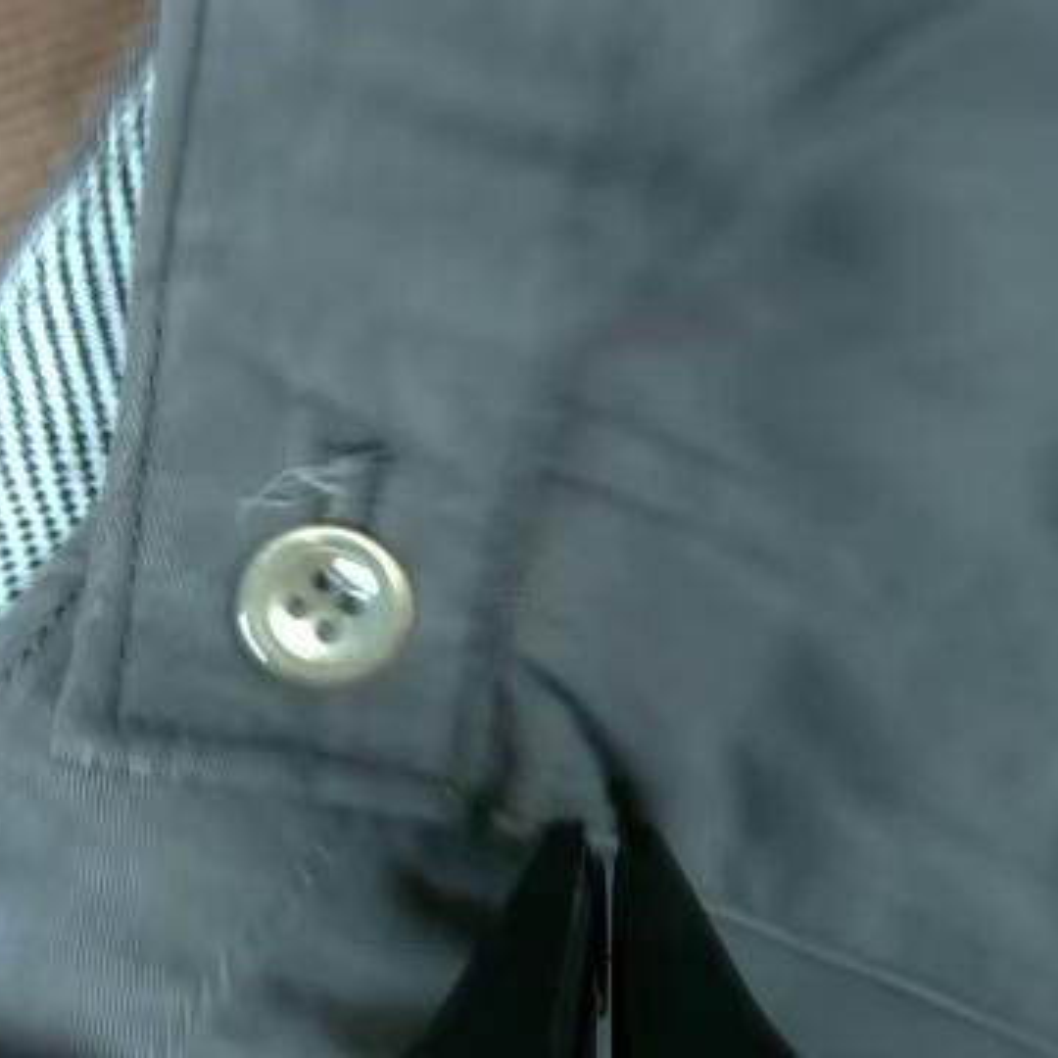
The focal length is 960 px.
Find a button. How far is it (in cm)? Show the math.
Position in the image: (327, 603)
Edges: (239, 603), (412, 603)
Apparent span = 412 - 239 = 173 px
True span ~ 1.6 cm
Distance = focal length * true span / apparent span = 960 * 1.6 / 173 = 8.9 cm
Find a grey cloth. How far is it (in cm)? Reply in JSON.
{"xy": [927, 351], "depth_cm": 11.0}
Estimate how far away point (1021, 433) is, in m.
0.115
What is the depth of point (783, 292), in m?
0.105
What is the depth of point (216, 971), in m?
0.094
